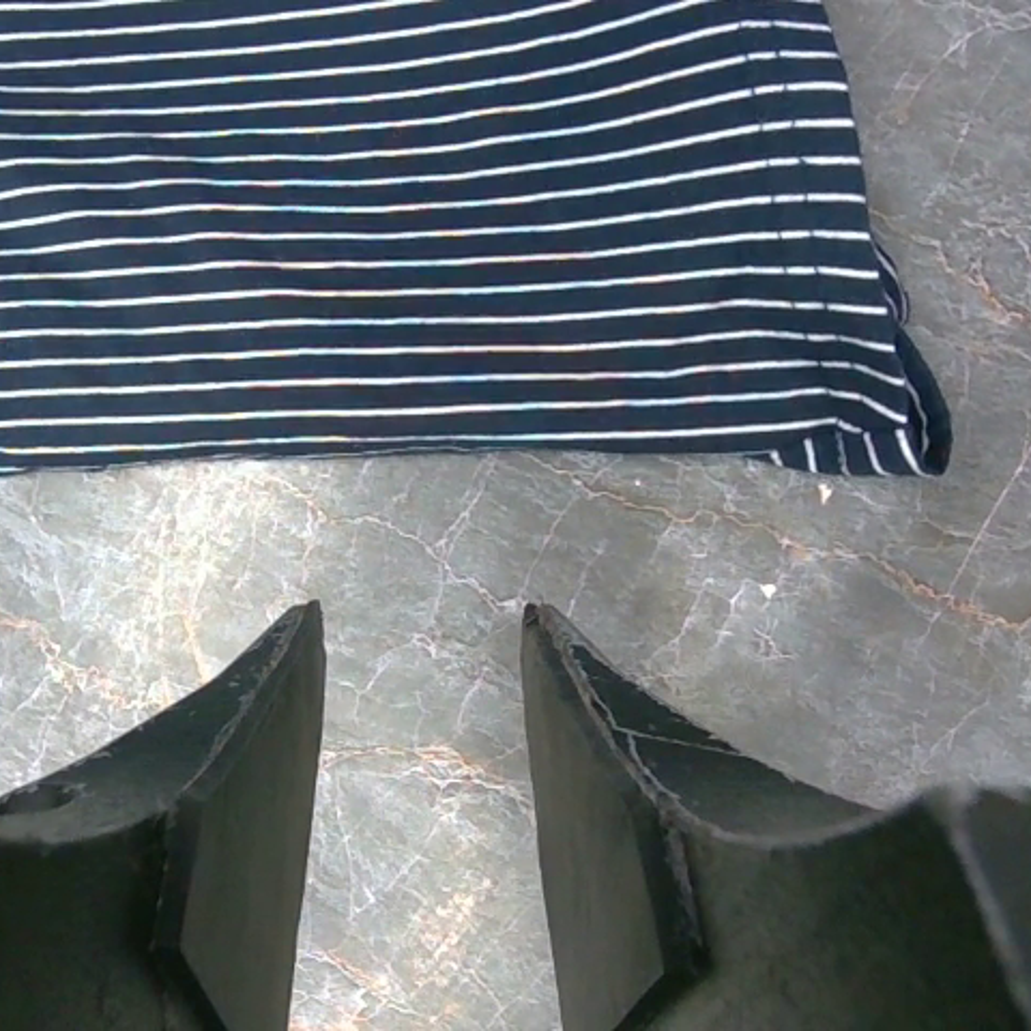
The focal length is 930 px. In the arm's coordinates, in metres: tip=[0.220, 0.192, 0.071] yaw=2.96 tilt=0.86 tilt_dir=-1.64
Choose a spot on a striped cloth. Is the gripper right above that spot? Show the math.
Striped cloth: pixel (117, 230)
Going straight down, the gripper lands at: (461, 583)
Error right in the image ~ -0.078 m
Error up in the image ~ 0.080 m
Image right, in the arm's axes = (cos(yaw), sin(yaw)) = (cos(2.96), sin(2.96)) = (-0.984, 0.181)
Image up, in the arm's axes = (-sin(yaw), cos(yaw)) = (-0.181, -0.984)
Move = error right * image right + error up * image up = -0.078 * (-0.984, 0.181) + 0.080 * (-0.181, -0.984) = (0.062, -0.093) m
Goal = tip + move = (0.220, 0.192) + (0.062, -0.093) = (0.282, 0.099) m
Length of the move = sqrt(0.062**2 + (-0.093)**2) = 0.112 m
Lined up (within 0.02 m)? 0.112 >= 0.02, so no
